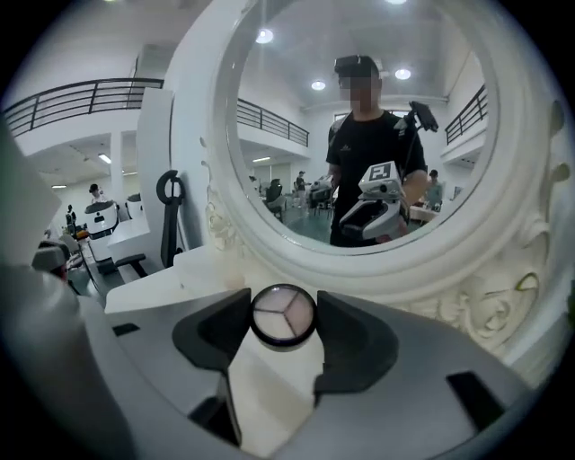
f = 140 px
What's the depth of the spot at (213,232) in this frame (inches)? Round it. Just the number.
13
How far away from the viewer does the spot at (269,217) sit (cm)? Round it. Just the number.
26
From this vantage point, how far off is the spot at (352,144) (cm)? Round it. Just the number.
53
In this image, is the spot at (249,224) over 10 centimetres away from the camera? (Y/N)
Y
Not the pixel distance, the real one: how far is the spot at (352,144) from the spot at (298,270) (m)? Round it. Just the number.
0.62
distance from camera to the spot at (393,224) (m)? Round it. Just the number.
0.22
